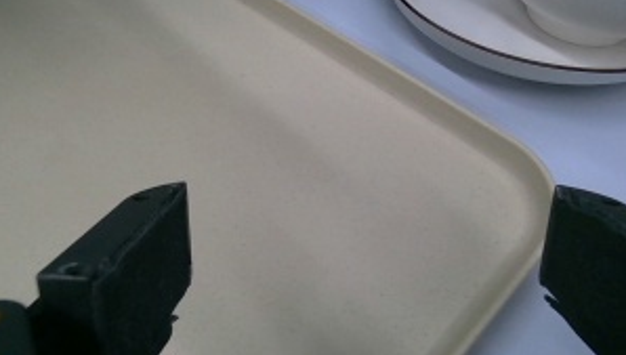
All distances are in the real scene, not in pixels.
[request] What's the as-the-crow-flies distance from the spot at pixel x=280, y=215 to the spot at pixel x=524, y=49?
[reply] The distance is about 15.6 centimeters.
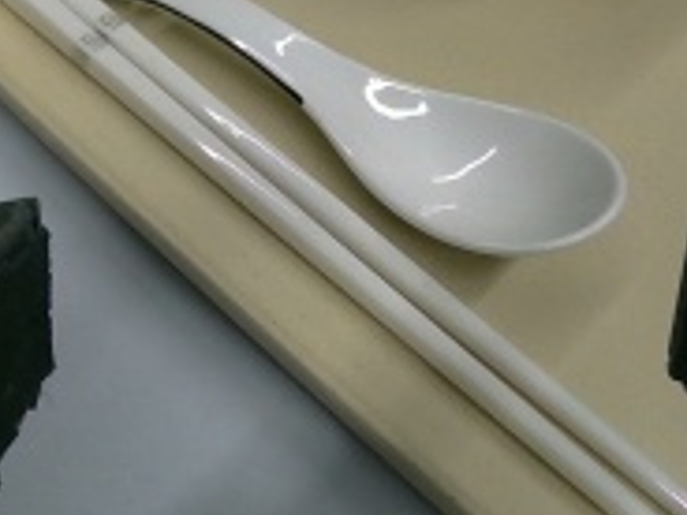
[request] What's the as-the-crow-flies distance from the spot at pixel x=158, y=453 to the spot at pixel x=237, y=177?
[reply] The distance is about 6.0 centimeters.
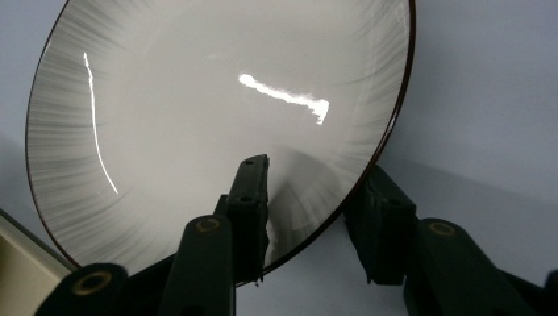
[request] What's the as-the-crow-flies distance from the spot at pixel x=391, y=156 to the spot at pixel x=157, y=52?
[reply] The distance is about 13.1 centimeters.
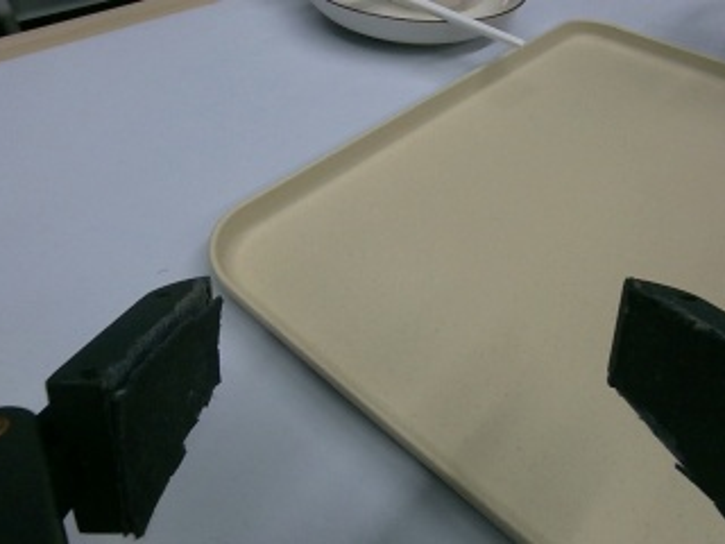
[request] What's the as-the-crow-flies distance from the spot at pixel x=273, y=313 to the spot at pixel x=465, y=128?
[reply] The distance is about 17.2 centimeters.
